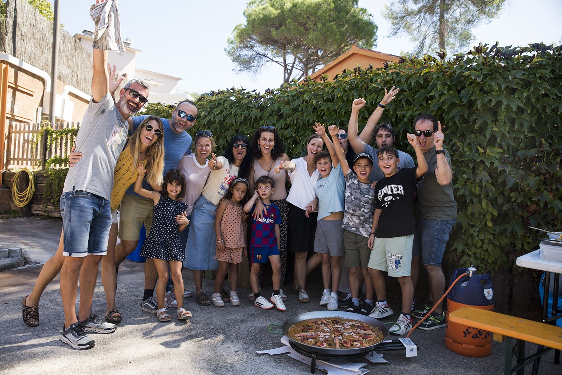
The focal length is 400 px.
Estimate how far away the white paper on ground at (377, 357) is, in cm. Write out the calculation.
Edges: (366, 354), (389, 362)
True span: about 18.1 cm
Span in the image = sqrt((389 - 366)^2 + (362 - 354)^2) = 24 px
Distance from the camera = focal length * true span / span in the image = 400 * 18.1 / 24 = 301.7 cm
